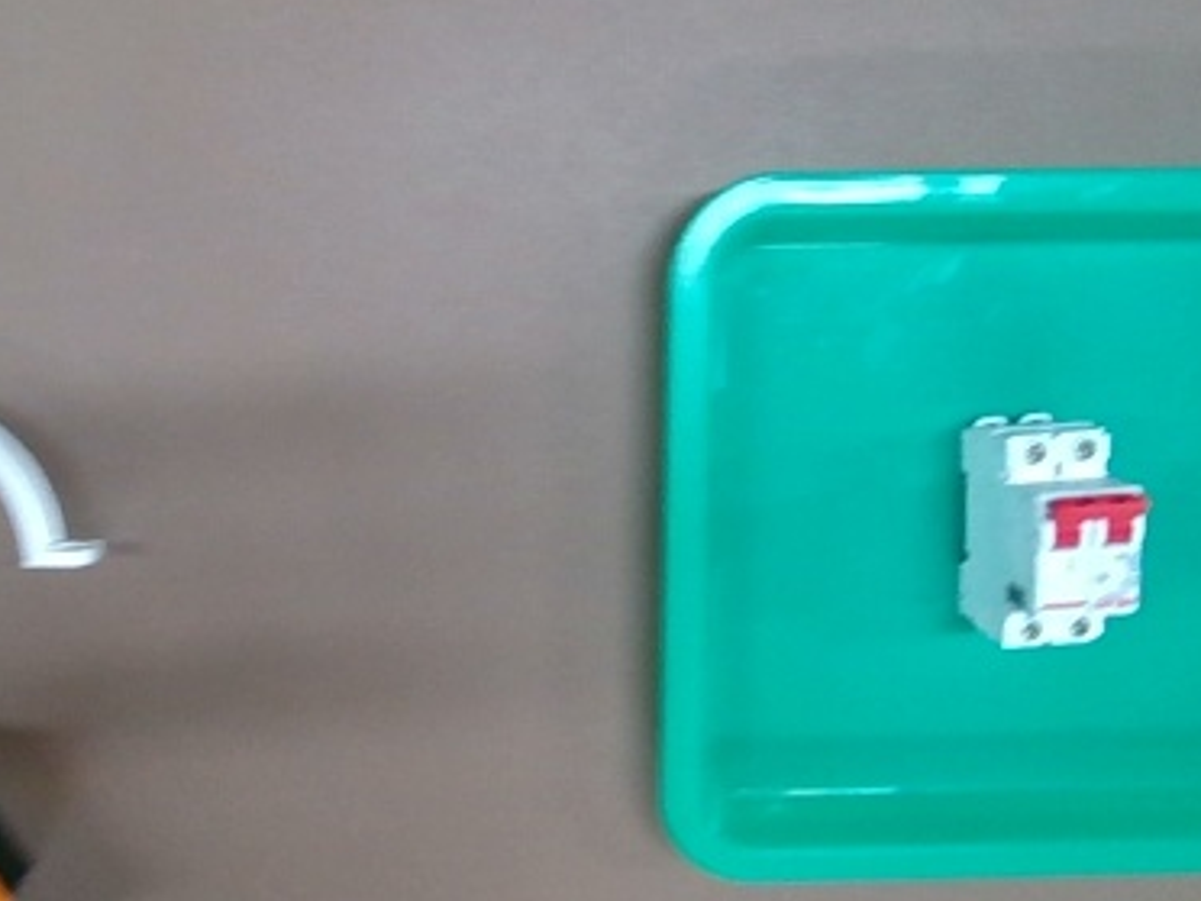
- Width of the circuit breaker @ (1054, 528) please. Spell it out.
- sixty-two millimetres
- Work out how far the circuit breaker @ (1054, 528) is from the camera's viewpoint. Spell it out.
- four hundred eleven millimetres
